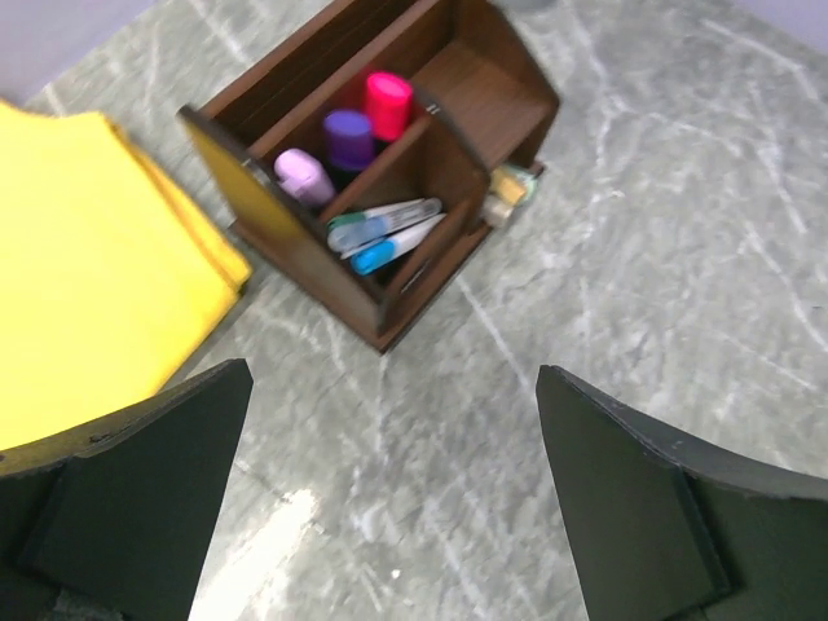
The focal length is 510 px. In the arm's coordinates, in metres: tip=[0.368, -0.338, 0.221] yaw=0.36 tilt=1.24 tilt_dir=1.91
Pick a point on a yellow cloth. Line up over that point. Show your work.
Yellow cloth: at (122, 277)
Where the gripper would land: (386, 446)
Offset right in the picture ≈ -0.176 m
Offset up in the picture ≈ 0.098 m
Picture right, in the arm's axes = (cos(yaw), sin(yaw)) = (cos(0.36), sin(0.36)) = (0.936, 0.352)
Picture up, in the arm's axes = (-sin(yaw), cos(yaw)) = (-0.352, 0.936)
Move = offset right × picture right + offset up × picture up = -0.176 × (0.936, 0.352) + 0.098 × (-0.352, 0.936) = (-0.199, 0.030) m
New position = tip + move = (0.368, -0.338) + (-0.199, 0.030) = (0.169, -0.308) m
Length of the move = √((-0.199)² + 0.030²) = 0.201 m
Lined up already (within 0.02 m)? 0.201 ≥ 0.02, so no
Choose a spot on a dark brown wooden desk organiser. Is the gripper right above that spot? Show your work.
Dark brown wooden desk organiser: at (487, 104)
Where the gripper would land: (386, 446)
Offset right in the picture ≈ 0.057 m
Offset up in the picture ≈ 0.203 m
Picture right, in the arm's axes = (cos(yaw), sin(yaw)) = (cos(0.36), sin(0.36)) = (0.936, 0.352)
Picture up, in the arm's axes = (-sin(yaw), cos(yaw)) = (-0.352, 0.936)
Move = offset right × picture right + offset up × picture up = 0.057 × (0.936, 0.352) + 0.203 × (-0.352, 0.936) = (-0.018, 0.210) m
New position = tip + move = (0.368, -0.338) + (-0.018, 0.210) = (0.350, -0.128) m
Length of the move = √((-0.018)² + 0.210²) = 0.211 m
Lined up (within 0.02 m)? 0.211 ≥ 0.02, so no
